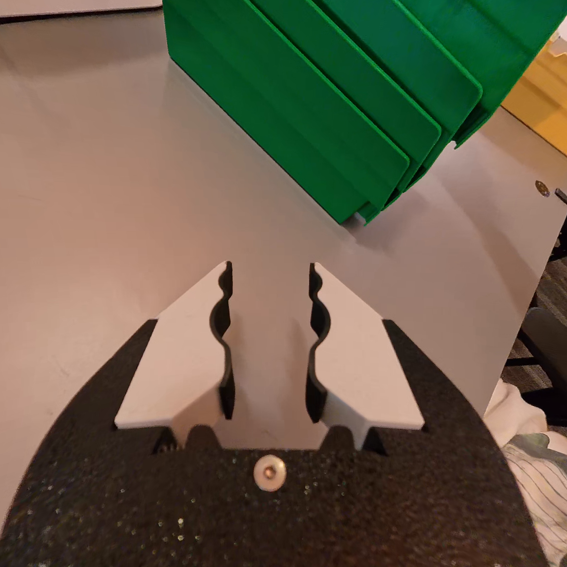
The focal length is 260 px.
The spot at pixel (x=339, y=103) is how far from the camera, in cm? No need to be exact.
21 cm.
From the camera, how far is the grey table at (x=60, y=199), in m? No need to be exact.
0.20 m.
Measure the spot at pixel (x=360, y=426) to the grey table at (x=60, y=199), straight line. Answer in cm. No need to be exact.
26 cm.
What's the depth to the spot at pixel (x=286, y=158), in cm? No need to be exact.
28 cm.
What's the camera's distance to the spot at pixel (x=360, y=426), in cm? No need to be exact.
6 cm.
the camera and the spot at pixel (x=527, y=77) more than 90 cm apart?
No.
